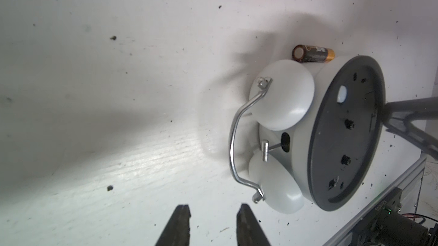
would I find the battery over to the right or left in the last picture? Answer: Right.
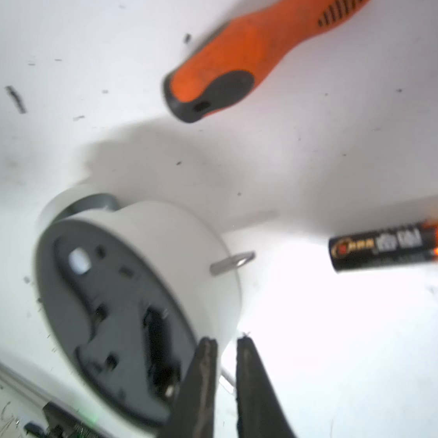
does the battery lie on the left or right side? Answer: Right.
